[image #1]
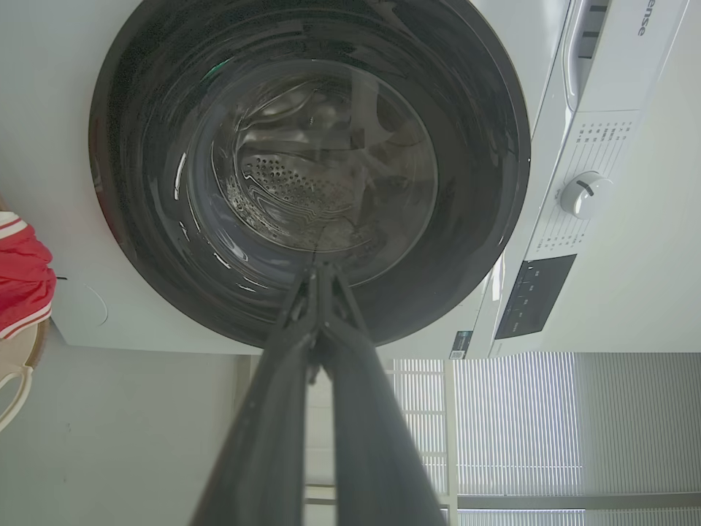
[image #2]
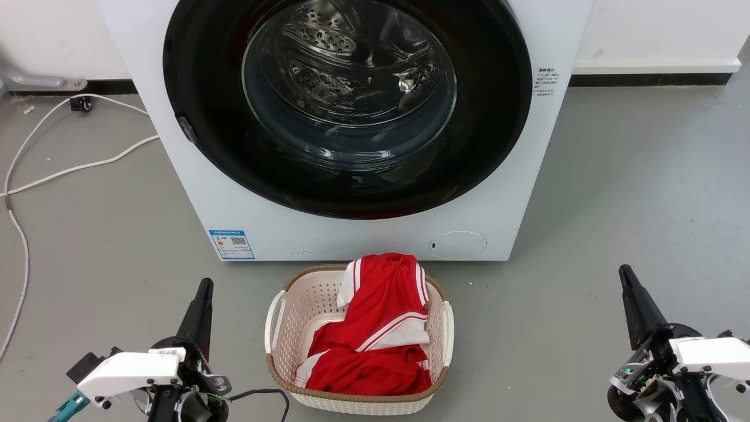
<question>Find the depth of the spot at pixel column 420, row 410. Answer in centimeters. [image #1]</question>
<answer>174.7 cm.</answer>
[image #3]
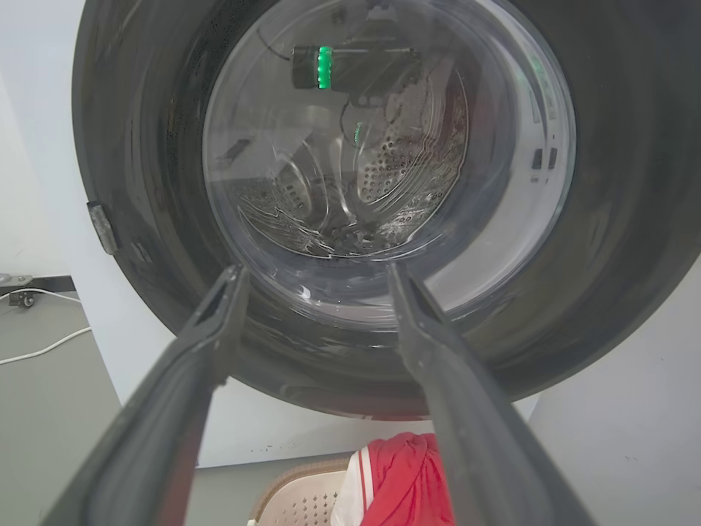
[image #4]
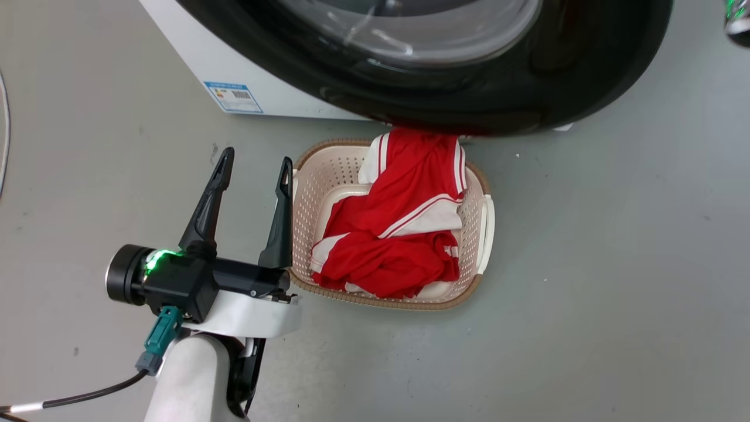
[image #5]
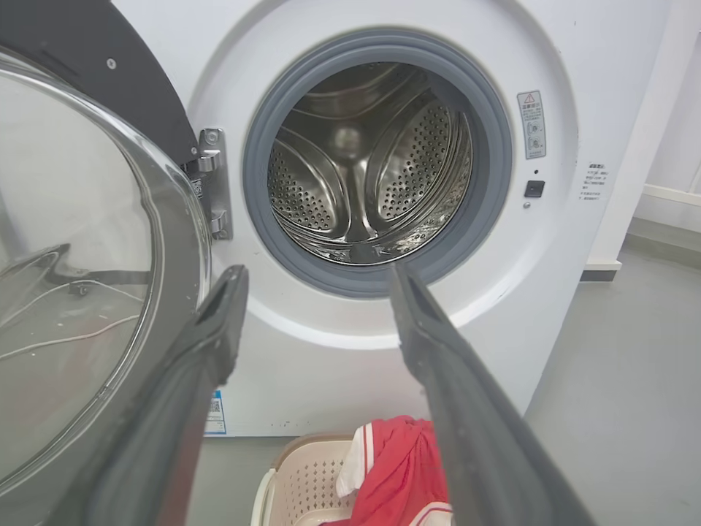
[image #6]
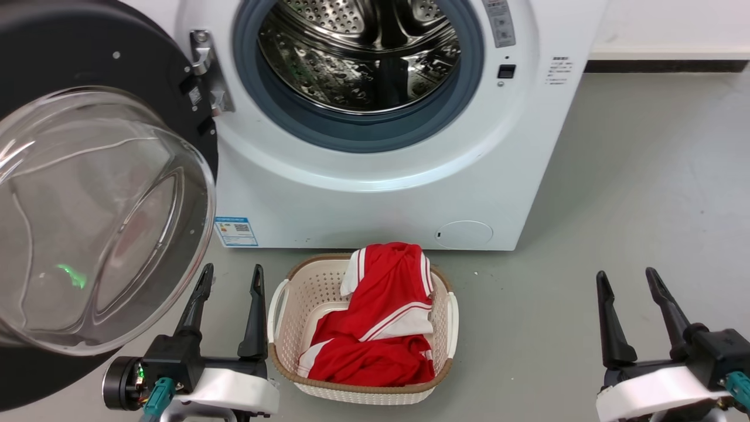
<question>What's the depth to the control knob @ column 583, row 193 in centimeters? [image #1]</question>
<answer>44.2 cm.</answer>
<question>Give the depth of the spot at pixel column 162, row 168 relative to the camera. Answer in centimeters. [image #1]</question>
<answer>40.5 cm.</answer>
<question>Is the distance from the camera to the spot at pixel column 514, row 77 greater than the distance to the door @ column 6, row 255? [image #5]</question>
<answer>Yes.</answer>
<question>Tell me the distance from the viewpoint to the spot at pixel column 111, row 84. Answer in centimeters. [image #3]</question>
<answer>24.8 cm.</answer>
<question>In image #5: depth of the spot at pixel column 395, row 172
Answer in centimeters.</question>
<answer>82.7 cm.</answer>
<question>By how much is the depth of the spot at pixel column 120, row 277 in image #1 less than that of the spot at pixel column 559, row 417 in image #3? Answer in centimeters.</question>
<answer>17.1 cm.</answer>
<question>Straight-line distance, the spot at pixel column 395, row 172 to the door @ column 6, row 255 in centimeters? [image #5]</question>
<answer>72.2 cm.</answer>
